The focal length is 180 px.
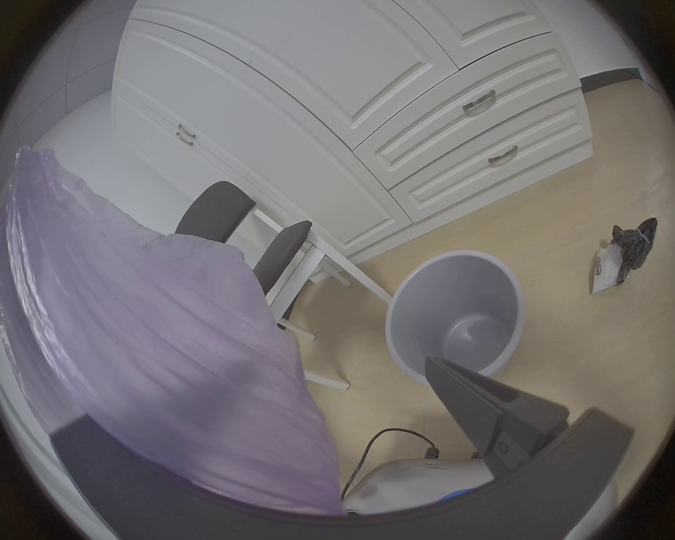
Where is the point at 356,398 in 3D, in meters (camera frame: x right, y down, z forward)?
(0.062, 0.421, 0.524)

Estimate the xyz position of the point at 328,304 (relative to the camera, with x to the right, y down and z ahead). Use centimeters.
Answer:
(-5.1, 18.5, 99.2)

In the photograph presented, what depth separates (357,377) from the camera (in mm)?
575

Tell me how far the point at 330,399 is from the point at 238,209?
0.810 m

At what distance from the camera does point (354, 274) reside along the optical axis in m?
0.506

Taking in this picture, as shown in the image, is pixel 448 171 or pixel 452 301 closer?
pixel 452 301

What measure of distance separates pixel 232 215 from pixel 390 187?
0.608m

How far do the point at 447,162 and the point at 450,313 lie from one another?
0.454 meters

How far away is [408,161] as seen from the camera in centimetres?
50.0

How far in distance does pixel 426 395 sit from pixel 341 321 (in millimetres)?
498

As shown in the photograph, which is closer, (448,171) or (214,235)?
(448,171)

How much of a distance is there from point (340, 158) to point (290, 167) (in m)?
0.194

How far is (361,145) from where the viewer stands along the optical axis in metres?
0.499

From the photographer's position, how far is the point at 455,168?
1.563ft

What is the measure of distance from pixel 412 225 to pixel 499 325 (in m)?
0.493

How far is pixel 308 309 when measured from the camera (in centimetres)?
112.5

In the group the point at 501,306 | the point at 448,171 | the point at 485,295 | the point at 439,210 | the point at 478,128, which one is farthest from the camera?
the point at 439,210

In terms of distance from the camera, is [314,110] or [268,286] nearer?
[268,286]

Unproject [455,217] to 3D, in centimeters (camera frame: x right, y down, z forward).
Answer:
(45.8, -20.5, 61.9)

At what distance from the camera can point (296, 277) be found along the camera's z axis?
0.436 metres

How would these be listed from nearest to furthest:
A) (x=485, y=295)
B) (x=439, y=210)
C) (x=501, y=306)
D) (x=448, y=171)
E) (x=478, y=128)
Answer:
(x=501, y=306) → (x=485, y=295) → (x=478, y=128) → (x=448, y=171) → (x=439, y=210)

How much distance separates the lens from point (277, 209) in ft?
2.590

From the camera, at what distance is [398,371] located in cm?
48.3
